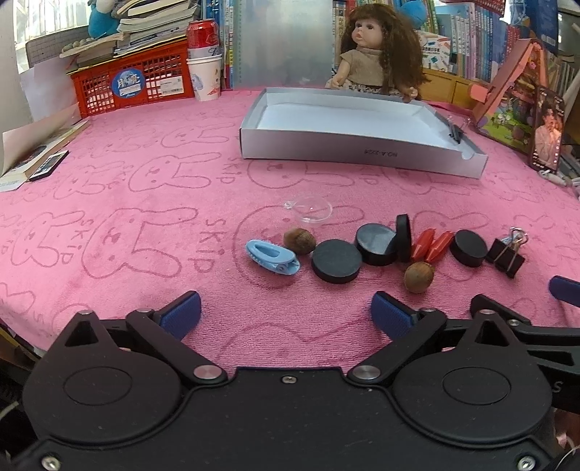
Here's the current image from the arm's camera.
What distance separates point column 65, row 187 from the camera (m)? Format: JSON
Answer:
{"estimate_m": 0.264}
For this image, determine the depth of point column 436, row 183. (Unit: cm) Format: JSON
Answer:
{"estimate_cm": 26.4}
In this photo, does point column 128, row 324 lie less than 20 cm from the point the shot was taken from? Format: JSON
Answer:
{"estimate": true}
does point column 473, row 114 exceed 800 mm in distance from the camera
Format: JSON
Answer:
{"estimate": false}
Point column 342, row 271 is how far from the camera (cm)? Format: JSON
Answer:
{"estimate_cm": 16.7}
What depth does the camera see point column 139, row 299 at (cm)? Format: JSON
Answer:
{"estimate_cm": 15.5}
